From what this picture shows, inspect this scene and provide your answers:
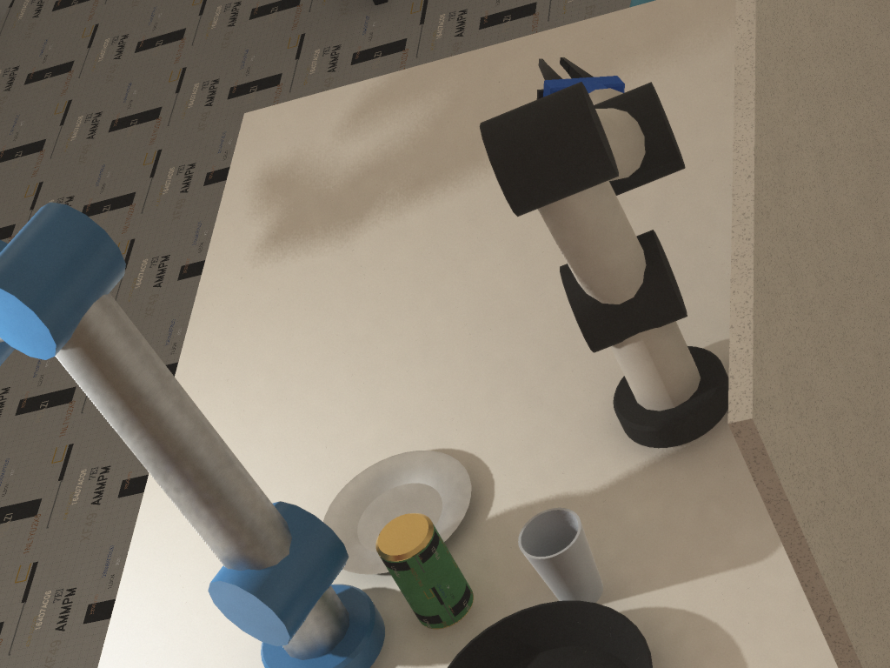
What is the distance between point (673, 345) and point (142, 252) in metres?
2.58

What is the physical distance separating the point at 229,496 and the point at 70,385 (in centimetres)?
238.6

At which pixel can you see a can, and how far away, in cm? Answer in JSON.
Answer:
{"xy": [424, 571], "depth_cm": 247.7}

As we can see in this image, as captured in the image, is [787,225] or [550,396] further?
[550,396]

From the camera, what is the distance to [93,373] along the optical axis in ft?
7.55

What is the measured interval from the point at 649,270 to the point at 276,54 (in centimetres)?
298.6

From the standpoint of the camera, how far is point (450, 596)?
8.234 feet

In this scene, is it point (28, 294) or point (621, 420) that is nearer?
point (28, 294)

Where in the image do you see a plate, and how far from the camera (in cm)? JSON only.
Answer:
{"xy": [395, 496], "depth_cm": 271.6}

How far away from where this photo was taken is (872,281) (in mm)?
2552

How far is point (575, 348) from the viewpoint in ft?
9.14

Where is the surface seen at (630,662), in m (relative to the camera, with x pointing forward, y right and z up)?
(2.384, 0.187, -0.331)

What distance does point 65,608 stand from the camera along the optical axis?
4.24 meters

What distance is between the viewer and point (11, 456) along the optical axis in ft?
15.20

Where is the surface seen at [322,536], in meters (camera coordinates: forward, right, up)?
(2.479, -0.129, -0.212)

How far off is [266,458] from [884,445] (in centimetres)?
81.2

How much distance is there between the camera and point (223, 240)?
324.2cm

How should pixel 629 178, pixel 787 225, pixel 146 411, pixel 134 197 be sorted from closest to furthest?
pixel 787 225 < pixel 146 411 < pixel 629 178 < pixel 134 197

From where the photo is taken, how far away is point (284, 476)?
9.273 ft
